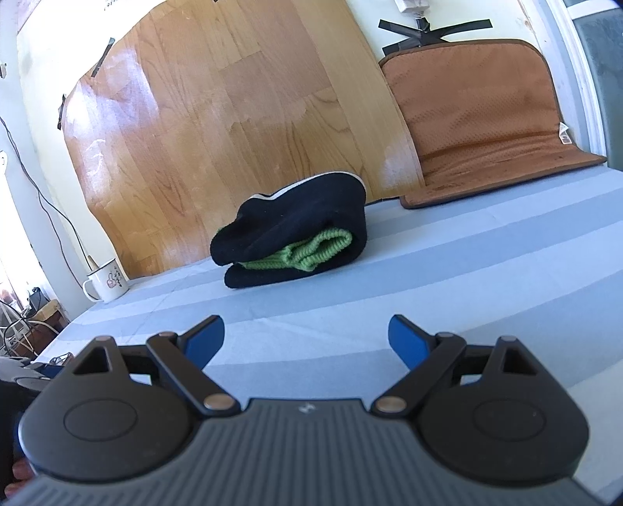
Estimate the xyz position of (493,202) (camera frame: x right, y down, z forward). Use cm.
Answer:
(23.0, -6.8, 30.7)

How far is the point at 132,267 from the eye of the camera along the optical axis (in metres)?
0.642

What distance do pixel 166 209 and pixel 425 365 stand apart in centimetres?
58.5

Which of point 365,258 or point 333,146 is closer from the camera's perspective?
point 365,258

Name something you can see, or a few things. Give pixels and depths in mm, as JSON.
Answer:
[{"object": "brown padded mat", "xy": [487, 125], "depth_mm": 360}]

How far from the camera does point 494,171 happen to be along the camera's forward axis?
14.07 inches

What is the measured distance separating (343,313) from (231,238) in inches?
5.94

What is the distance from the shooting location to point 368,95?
38.2 centimetres

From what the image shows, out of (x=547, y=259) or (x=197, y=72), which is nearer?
(x=547, y=259)

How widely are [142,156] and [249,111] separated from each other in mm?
256

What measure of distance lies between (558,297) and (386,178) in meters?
0.324

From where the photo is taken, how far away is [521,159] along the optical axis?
35.0 cm

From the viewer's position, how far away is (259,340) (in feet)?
0.911

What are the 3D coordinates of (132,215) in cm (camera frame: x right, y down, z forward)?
(-40.3, -9.4, 56.6)

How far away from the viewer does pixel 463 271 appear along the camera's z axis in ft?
0.789

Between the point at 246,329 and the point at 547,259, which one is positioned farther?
the point at 246,329

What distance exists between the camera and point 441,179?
40.7 centimetres

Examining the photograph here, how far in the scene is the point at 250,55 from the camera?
0.372 meters
